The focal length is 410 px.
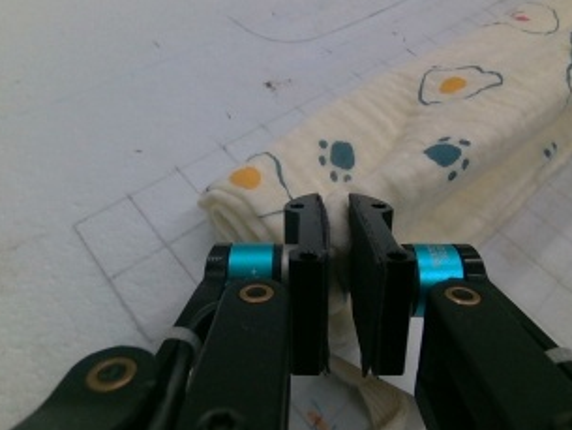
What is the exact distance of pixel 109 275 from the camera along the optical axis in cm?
12.6

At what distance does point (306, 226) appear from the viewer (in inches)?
3.41

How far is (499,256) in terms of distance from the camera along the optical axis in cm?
14.6

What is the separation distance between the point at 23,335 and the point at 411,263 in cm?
10.6

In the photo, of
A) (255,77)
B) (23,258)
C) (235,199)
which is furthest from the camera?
(255,77)

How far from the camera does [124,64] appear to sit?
17.9 cm

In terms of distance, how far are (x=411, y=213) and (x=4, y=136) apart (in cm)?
14.7

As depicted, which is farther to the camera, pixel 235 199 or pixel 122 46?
pixel 122 46

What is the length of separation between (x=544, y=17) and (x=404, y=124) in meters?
0.110

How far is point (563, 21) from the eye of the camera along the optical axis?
0.185 m

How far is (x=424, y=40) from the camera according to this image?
0.720ft

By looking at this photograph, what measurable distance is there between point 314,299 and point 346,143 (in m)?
0.070

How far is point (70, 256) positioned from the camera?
12.8 centimetres

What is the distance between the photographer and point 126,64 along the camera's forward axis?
7.07 inches

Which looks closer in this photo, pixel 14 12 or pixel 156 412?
pixel 156 412

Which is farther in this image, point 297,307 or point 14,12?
point 14,12

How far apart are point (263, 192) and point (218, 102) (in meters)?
0.082

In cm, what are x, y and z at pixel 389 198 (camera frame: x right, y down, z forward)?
(3.0, -0.5, 11.7)

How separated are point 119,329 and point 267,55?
140mm

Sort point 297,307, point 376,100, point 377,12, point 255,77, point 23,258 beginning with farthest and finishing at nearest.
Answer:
point 377,12
point 255,77
point 376,100
point 23,258
point 297,307

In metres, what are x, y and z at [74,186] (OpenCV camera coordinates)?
(-0.073, -0.010, 0.142)

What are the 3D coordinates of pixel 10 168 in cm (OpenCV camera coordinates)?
(-9.6, -1.6, 14.3)

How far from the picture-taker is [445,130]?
13.4 centimetres
